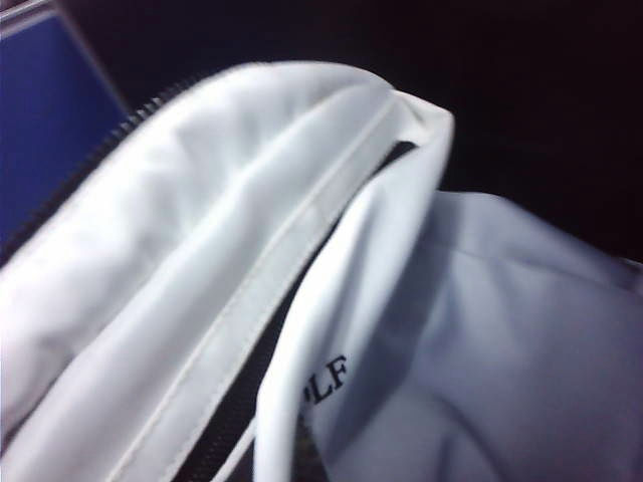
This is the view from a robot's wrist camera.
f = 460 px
[request] Along the viewing direction, how far away is pixel <61, 65>?
[reply] 608 millimetres
[request] Need depth of pixel <29, 108> from the camera.
[reply] 578 millimetres
[request] Judging from the image, how far is pixel <1, 184> from pixel <64, 131>?
[reply] 111 millimetres
[request] From the camera, how far is pixel <64, 131>?
[reply] 617 millimetres
[request] Is pixel <47, 93> more than 300 millimetres from where the picture was taken? True or false?
[reply] true
[request] Any idea how far pixel <61, 65> is from pixel <47, 93>?
[reply] 45 millimetres
[request] What's the length of the vector from pixel <27, 134> to pixel <29, 108>?
[reply] 32 millimetres
[request] How much distance separates the camera from pixel <27, 134>?
[reply] 576 millimetres
